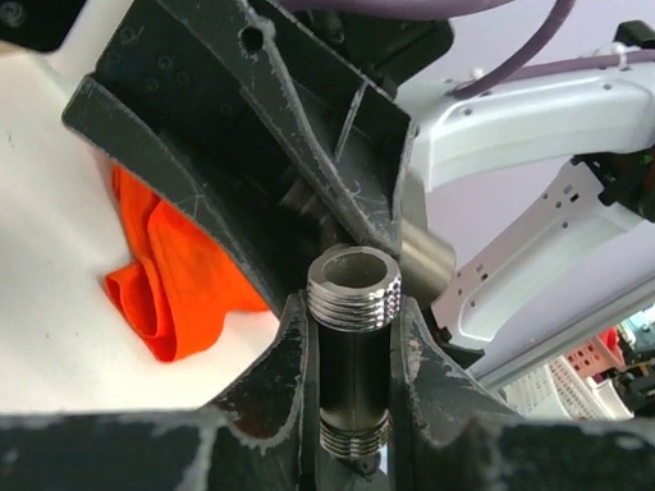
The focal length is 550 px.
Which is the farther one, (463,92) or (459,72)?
(459,72)

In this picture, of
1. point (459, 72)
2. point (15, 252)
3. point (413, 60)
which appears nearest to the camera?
point (413, 60)

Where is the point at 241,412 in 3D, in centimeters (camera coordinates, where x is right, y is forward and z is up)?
(-1.2, 7.9, -2.4)

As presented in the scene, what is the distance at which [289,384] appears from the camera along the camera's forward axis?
0.293 ft

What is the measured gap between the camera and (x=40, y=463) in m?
0.034

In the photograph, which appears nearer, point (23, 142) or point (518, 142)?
point (518, 142)

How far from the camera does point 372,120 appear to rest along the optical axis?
7.94 inches

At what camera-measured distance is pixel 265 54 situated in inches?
6.61

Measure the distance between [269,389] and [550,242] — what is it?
0.402m

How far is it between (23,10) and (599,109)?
0.312m

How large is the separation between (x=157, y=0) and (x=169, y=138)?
0.142 ft

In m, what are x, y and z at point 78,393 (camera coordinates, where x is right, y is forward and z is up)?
(-0.157, 0.361, -0.093)

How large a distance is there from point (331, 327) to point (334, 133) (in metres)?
0.083

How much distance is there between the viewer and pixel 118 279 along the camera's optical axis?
42.5 cm

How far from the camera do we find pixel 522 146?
349mm

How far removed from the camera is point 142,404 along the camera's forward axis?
39.3cm

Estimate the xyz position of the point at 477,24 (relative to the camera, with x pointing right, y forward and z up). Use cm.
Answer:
(19.9, 71.1, 29.2)

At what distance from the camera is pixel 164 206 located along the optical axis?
0.502 m

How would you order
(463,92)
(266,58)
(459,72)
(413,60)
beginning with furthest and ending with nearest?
1. (459,72)
2. (463,92)
3. (413,60)
4. (266,58)

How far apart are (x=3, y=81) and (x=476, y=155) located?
395 millimetres

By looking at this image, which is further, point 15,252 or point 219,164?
point 15,252

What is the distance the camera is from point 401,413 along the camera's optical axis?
75 millimetres
